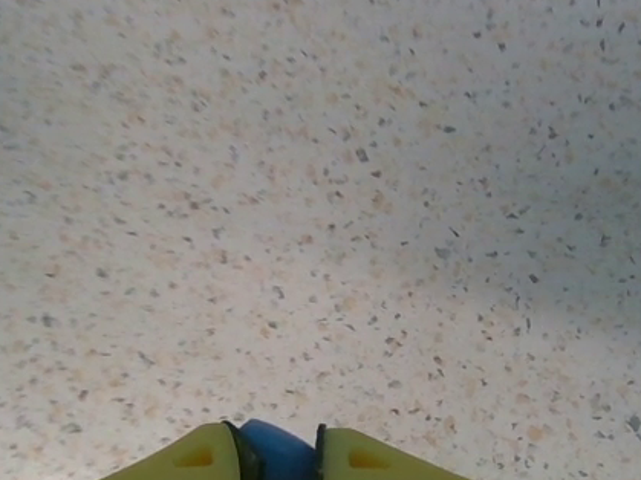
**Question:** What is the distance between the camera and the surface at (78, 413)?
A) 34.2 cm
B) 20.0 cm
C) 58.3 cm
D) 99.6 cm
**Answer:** B) 20.0 cm

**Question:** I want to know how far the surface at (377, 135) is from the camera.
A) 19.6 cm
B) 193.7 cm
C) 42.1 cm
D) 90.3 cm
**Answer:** A) 19.6 cm

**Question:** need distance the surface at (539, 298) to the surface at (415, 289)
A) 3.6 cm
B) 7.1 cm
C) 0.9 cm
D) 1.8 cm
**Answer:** A) 3.6 cm

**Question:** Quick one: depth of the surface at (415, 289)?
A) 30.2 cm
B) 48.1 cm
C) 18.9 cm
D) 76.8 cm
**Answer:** C) 18.9 cm

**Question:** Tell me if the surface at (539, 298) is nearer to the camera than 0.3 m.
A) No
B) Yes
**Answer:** B) Yes

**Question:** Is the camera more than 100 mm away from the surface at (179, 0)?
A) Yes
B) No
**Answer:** A) Yes

